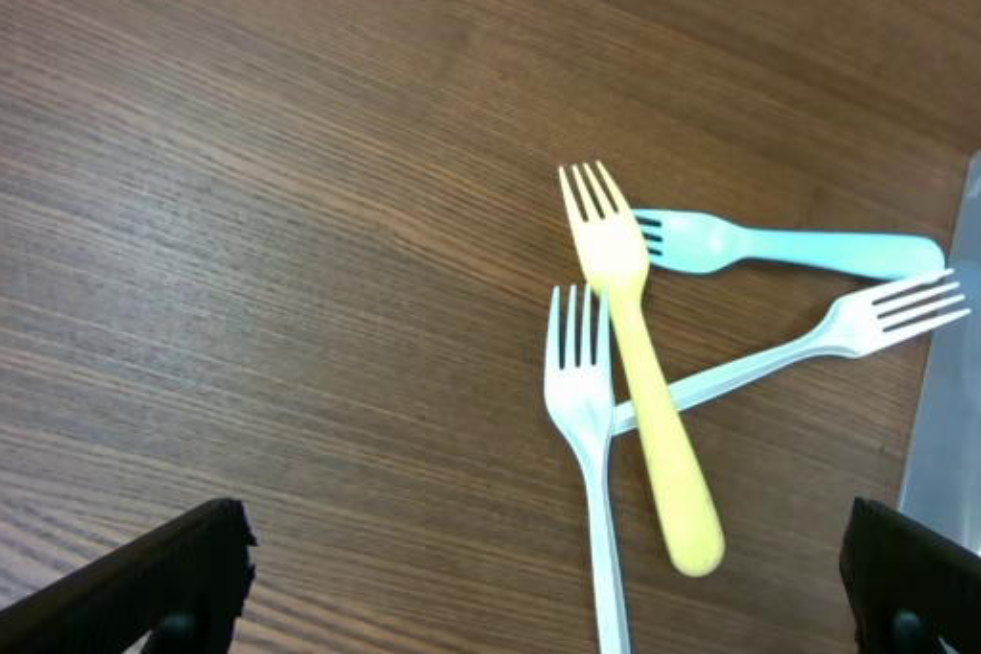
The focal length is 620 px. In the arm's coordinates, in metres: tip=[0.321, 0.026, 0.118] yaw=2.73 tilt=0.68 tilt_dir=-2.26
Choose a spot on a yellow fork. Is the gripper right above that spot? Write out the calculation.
Yellow fork: pixel (610, 242)
Where the gripper would land: (465, 474)
Offset right in the image ≈ 0.049 m
Offset up in the image ≈ 0.083 m
Image right, in the arm's axes = (cos(yaw), sin(yaw)) = (cos(2.73), sin(2.73)) = (-0.916, 0.400)
Image up, in the arm's axes = (-sin(yaw), cos(yaw)) = (-0.400, -0.916)
Move = offset right * image right + offset up * image up = 0.049 * (-0.916, 0.400) + 0.083 * (-0.400, -0.916) = (-0.078, -0.056) m
New position = tip + move = (0.321, 0.026) + (-0.078, -0.056) = (0.243, -0.030) m
Length of the move = sqrt((-0.078)^2 + (-0.056)^2) = 0.096 m
Lined up (within 0.02 m)? 0.096 >= 0.02, so no
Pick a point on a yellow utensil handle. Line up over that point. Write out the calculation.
Yellow utensil handle: pixel (690, 526)
Where the gripper would land: (465, 474)
Offset right in the image ≈ 0.081 m
Offset up in the image ≈ -0.018 m
Image right, in the arm's axes = (cos(yaw), sin(yaw)) = (cos(2.73), sin(2.73)) = (-0.916, 0.400)
Image up, in the arm's axes = (-sin(yaw), cos(yaw)) = (-0.400, -0.916)
Move = offset right * image right + offset up * image up = 0.081 * (-0.916, 0.400) + (-0.018) * (-0.400, -0.916) = (-0.067, 0.049) m
New position = tip + move = (0.321, 0.026) + (-0.067, 0.049) = (0.254, 0.075) m
Length of the move = sqrt((-0.067)^2 + 0.049^2) = 0.083 m
Lined up before moving (within 0.02 m)? 0.083 >= 0.02, so no
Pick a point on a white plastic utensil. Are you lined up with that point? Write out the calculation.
White plastic utensil: pixel (698, 242)
Where the gripper would land: (465, 474)
Offset right in the image ≈ 0.090 m
Offset up in the image ≈ 0.091 m
Image right, in the arm's axes = (cos(yaw), sin(yaw)) = (cos(2.73), sin(2.73)) = (-0.916, 0.400)
Image up, in the arm's axes = (-sin(yaw), cos(yaw)) = (-0.400, -0.916)
Move = offset right * image right + offset up * image up = 0.090 * (-0.916, 0.400) + 0.091 * (-0.400, -0.916) = (-0.119, -0.047) m
New position = tip + move = (0.321, 0.026) + (-0.119, -0.047) = (0.202, -0.021) m
Length of the move = sqrt((-0.119)^2 + (-0.047)^2) = 0.128 m
Lined up (within 0.02 m)? 0.128 >= 0.02, so no
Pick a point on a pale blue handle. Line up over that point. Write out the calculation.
Pale blue handle: pixel (886, 257)
Where the gripper would land: (465, 474)
Offset right in the image ≈ 0.178 m
Offset up in the image ≈ 0.091 m
Image right, in the arm's axes = (cos(yaw), sin(yaw)) = (cos(2.73), sin(2.73)) = (-0.916, 0.400)
Image up, in the arm's axes = (-sin(yaw), cos(yaw)) = (-0.400, -0.916)
Move = offset right * image right + offset up * image up = 0.178 * (-0.916, 0.400) + 0.091 * (-0.400, -0.916) = (-0.199, -0.012) m
New position = tip + move = (0.321, 0.026) + (-0.199, -0.012) = (0.122, 0.014) m
Length of the move = sqrt((-0.199)^2 + (-0.012)^2) = 0.199 m
Lined up before moving (within 0.02 m)? 0.199 >= 0.02, so no
